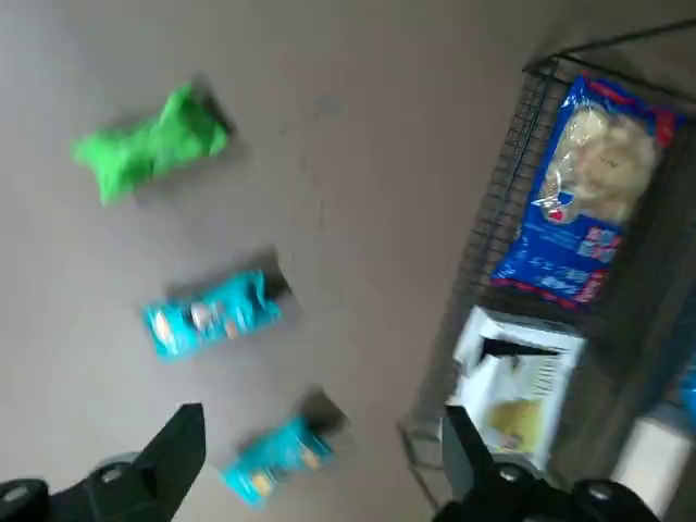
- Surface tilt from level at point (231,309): 6 degrees
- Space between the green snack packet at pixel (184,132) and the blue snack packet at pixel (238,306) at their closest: 10.2 centimetres
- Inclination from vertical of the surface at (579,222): 84 degrees
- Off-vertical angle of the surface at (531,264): 73 degrees
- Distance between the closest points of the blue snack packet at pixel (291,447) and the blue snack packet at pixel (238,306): 11.0 centimetres
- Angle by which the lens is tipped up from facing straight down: 14 degrees
